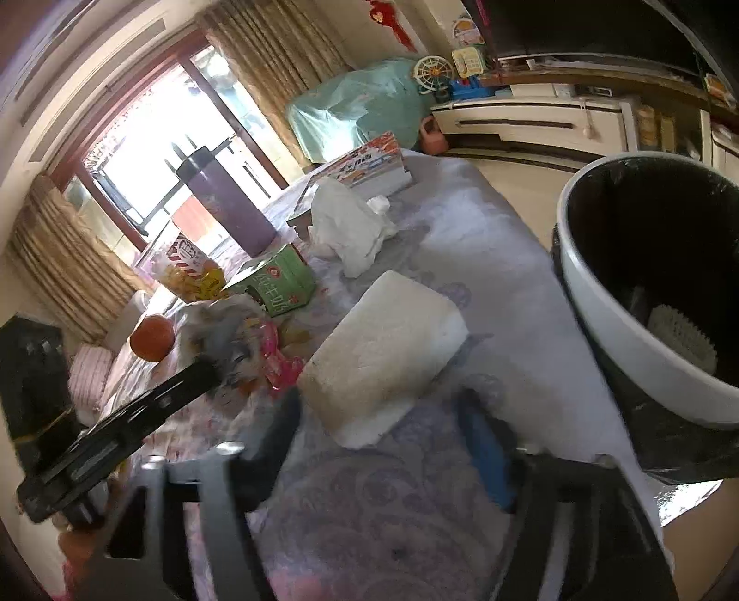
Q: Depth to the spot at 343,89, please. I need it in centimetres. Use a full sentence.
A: Along the camera's viewing axis, the spot at 343,89 is 143.5 centimetres out.
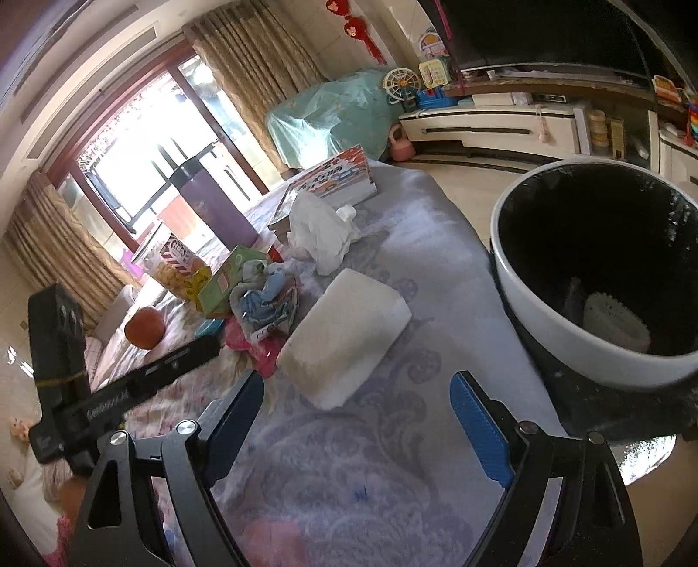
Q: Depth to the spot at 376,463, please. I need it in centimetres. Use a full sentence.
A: Along the camera's viewing axis, the spot at 376,463 is 11.8 centimetres out.
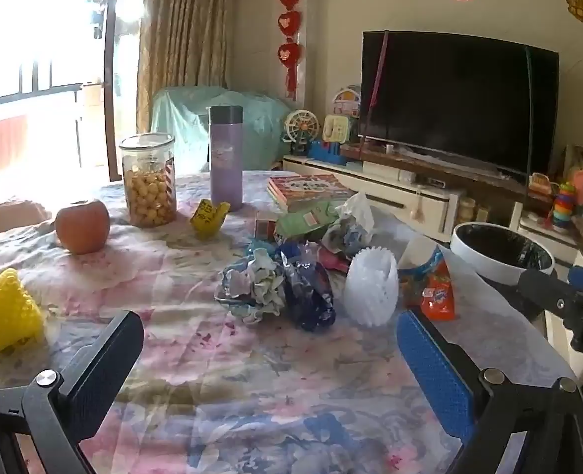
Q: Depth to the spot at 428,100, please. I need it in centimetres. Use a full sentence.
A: Along the camera's viewing axis, the spot at 428,100 is 146.0 centimetres out.
